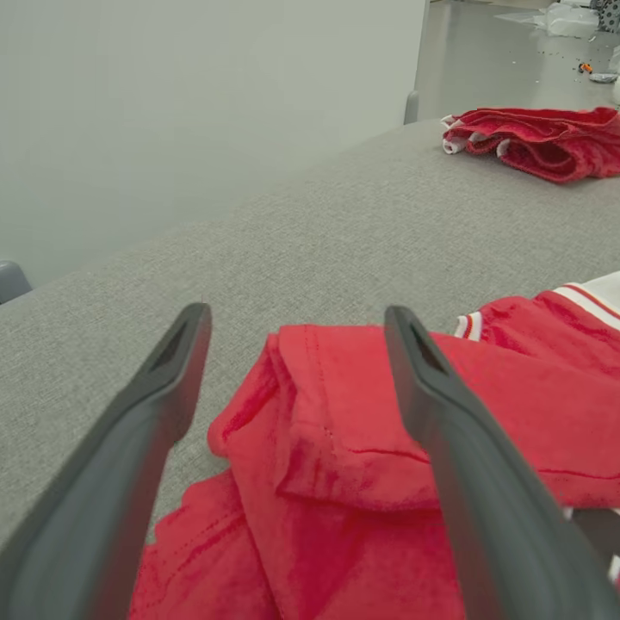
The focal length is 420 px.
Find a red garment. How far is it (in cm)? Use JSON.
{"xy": [565, 145], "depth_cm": 35.2}
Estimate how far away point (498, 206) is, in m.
0.343
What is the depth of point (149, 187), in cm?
65.2
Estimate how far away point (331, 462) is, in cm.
12.7
